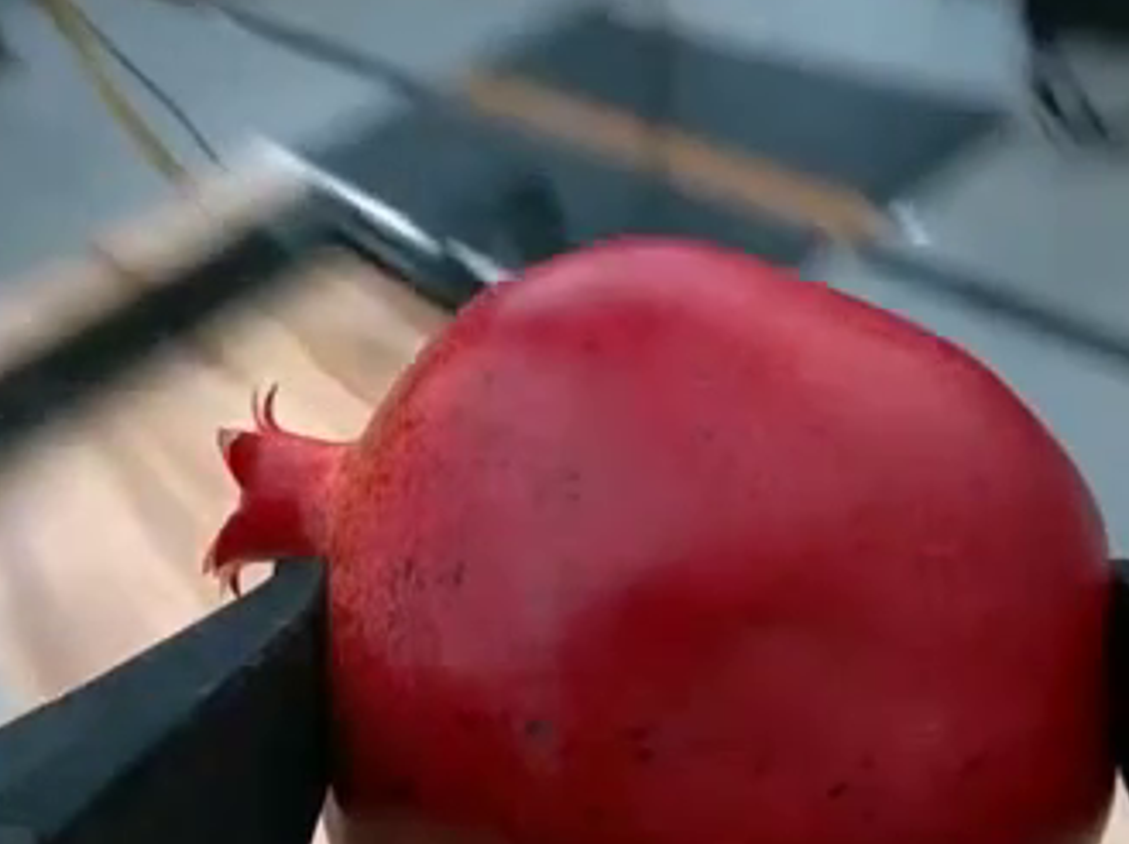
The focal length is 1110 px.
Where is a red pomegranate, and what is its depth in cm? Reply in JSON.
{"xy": [705, 629], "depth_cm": 8.3}
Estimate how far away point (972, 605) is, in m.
0.087
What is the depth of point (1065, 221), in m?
1.908
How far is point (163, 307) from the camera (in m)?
0.641
